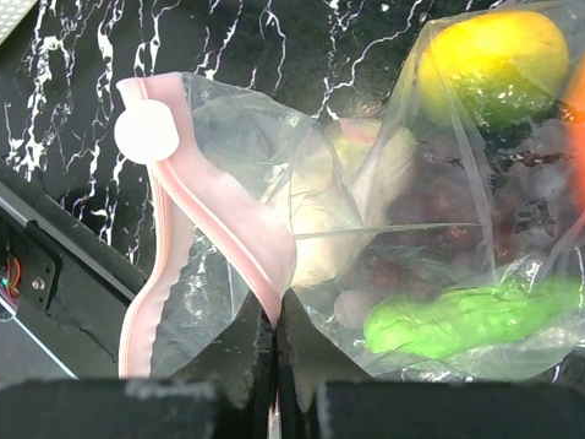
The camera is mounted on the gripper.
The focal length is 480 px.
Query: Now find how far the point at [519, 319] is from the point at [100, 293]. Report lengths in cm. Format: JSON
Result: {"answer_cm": 39.2}
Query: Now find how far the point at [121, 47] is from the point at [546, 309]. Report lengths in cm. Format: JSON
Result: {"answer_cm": 39.8}
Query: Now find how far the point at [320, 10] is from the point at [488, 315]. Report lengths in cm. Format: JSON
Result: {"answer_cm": 23.3}
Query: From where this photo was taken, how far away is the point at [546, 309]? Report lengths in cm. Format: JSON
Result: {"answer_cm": 25.8}
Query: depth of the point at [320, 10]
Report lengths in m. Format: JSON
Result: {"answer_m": 0.342}
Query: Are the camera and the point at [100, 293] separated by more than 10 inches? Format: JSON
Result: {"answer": true}
